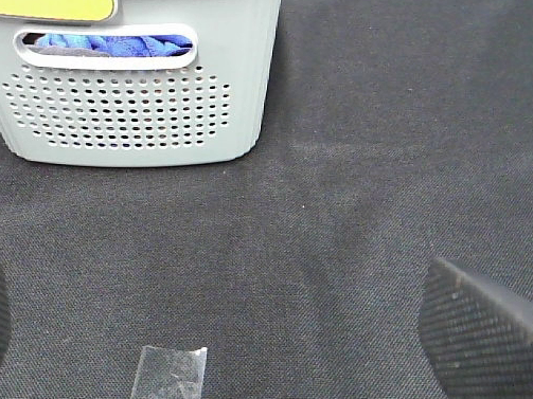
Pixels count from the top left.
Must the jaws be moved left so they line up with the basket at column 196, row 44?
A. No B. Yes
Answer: B.
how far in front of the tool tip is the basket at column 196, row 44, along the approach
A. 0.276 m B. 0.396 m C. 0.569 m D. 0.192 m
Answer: A.
